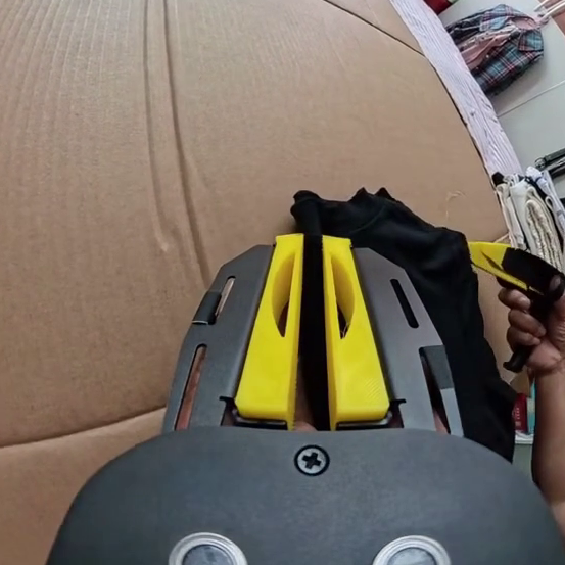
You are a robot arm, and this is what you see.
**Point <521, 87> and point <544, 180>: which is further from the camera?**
Point <521, 87>.

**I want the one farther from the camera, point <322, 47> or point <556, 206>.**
Point <556, 206>.

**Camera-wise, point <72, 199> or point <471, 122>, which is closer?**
Point <72, 199>.

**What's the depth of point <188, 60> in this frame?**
392 mm.

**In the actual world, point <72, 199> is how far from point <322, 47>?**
727 mm.

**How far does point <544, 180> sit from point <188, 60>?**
1785 mm.

